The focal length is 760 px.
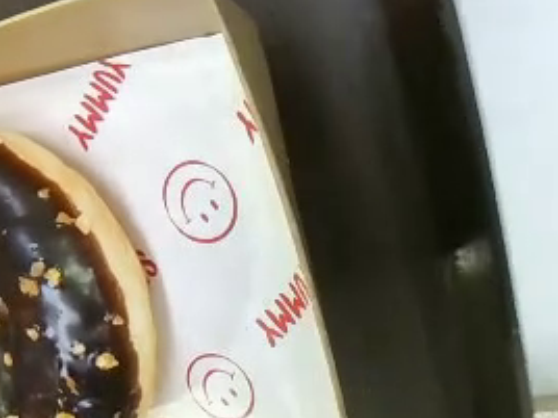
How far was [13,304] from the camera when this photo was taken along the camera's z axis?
146 mm

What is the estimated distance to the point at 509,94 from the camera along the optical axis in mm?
383

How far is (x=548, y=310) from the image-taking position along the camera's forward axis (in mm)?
418

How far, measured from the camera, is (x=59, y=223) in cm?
14.8

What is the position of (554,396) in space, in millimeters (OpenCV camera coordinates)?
(171, 113, 436)

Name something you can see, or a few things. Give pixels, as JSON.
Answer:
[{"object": "cardboard box", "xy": [236, 71]}]

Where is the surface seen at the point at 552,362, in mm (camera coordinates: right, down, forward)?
(166, 90, 430)

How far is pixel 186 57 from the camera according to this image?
6.07 inches

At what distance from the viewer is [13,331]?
14.7 centimetres

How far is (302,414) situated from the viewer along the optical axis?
0.547 ft

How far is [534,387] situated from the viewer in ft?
1.43
